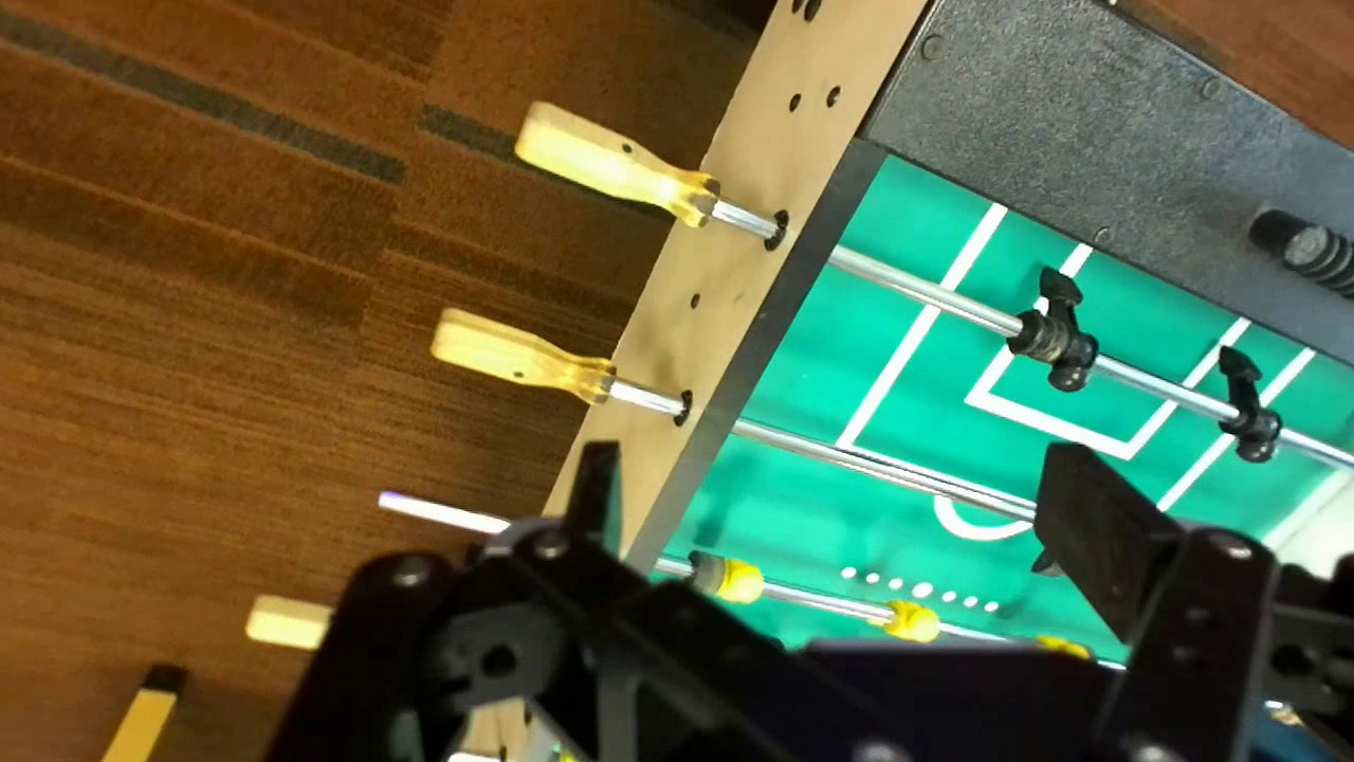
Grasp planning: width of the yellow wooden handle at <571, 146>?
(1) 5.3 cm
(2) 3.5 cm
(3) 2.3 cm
(2) 3.5 cm
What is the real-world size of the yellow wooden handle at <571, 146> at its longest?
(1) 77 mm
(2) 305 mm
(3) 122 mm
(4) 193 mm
(3) 122 mm
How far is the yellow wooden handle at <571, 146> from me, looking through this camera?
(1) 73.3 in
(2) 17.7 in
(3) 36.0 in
(2) 17.7 in
